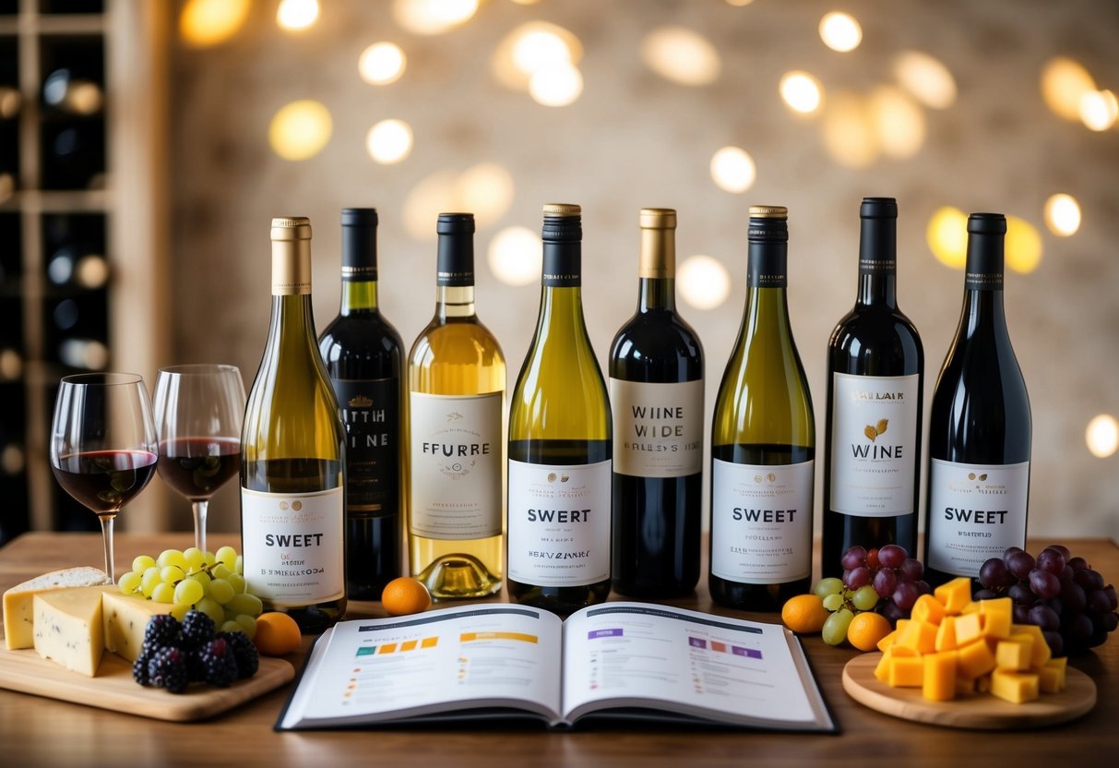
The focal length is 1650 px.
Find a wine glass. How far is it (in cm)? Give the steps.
Location: (101, 445)
Edge pixels: (100, 373), (109, 582)
Apparent span = sqrt((109 - 100)**2 + (582 - 373)**2) = 209 px
True span ~ 15.9 cm
Depth = focal length * true span / apparent span = 1650 * 15.9 / 209 = 125.5 cm
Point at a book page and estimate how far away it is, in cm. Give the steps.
Location: (432, 666)
Edge pixels: (300, 685), (557, 650)
Apparent span = sqrt((557 - 300)**2 + (685 - 650)**2) = 259 px
True span ~ 18.4 cm
Depth = focal length * true span / apparent span = 1650 * 18.4 / 259 = 117.2 cm
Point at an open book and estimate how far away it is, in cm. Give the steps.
Location: (557, 669)
Edge pixels: (306, 669), (808, 669)
Apparent span = 808 - 306 = 502 px
True span ~ 35.5 cm
Depth = focal length * true span / apparent span = 1650 * 35.5 / 502 = 116.7 cm
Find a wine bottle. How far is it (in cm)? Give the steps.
Location: (294, 455)
Edge pixels: (288, 220), (304, 630)
Apparent span = sqrt((304 - 288)**2 + (630 - 220)**2) = 410 px
True span ~ 31.8 cm
Depth = focal length * true span / apparent span = 1650 * 31.8 / 410 = 128.0 cm
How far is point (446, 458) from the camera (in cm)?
132.9
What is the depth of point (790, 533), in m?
1.31
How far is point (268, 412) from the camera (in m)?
1.32
